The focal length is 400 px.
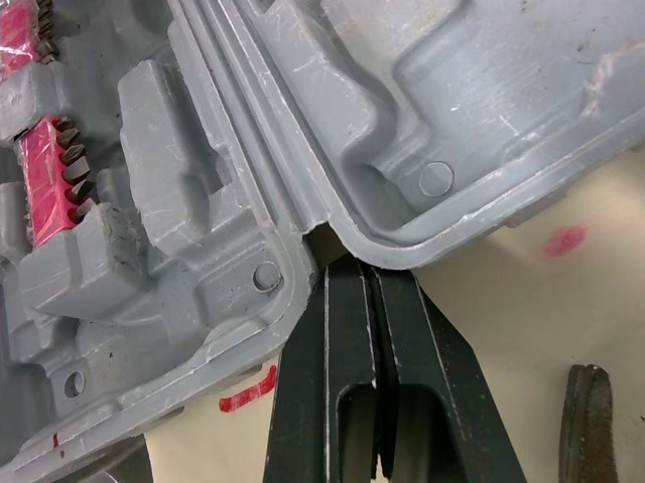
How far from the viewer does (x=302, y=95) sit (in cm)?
9.3

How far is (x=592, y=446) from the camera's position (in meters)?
0.08

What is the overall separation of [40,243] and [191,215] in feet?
0.19

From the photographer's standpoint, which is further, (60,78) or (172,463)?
(60,78)

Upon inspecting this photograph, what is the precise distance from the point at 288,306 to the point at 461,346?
3.3 cm

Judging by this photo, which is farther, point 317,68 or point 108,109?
point 108,109

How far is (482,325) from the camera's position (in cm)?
9.3

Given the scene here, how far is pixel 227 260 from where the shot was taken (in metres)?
0.11

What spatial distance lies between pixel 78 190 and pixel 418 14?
11.3 centimetres

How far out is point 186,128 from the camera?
4.65 inches

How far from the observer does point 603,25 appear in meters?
0.07

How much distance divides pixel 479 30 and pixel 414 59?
0.01 m

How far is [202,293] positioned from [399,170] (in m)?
0.07

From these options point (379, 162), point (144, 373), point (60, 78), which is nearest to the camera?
point (379, 162)

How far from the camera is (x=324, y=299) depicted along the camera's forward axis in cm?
7.7

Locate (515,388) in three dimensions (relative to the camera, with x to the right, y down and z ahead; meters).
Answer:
(0.043, 0.033, 0.088)

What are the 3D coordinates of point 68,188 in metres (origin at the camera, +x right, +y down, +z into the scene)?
(-0.084, -0.018, 0.128)

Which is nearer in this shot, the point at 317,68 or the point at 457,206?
the point at 457,206

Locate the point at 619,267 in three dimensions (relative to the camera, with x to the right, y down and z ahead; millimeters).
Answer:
(63, 5, 84)

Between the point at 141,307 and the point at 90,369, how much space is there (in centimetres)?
2.8

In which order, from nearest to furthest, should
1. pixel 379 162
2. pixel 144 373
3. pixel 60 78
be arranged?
pixel 379 162
pixel 144 373
pixel 60 78

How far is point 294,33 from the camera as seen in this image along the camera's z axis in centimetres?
9.7

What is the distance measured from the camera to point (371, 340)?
0.06 m
